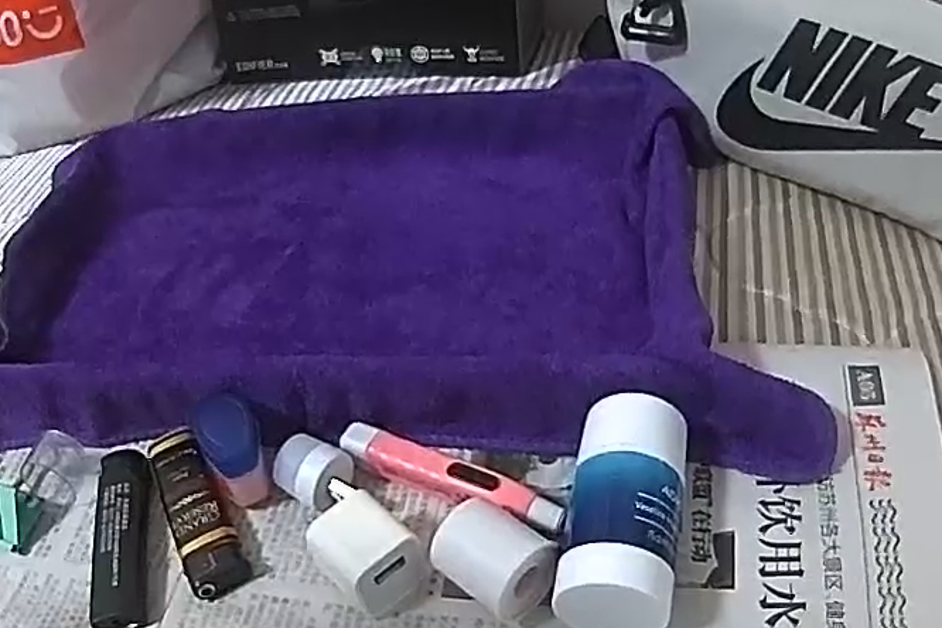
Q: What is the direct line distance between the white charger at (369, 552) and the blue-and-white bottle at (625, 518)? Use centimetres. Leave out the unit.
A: 8
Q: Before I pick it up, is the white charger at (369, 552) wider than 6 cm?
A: no
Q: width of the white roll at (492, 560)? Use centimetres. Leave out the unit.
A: 3
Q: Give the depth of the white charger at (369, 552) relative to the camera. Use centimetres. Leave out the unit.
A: 26
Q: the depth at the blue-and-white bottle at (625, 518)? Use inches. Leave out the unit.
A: 10
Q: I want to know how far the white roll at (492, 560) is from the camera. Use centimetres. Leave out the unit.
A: 26
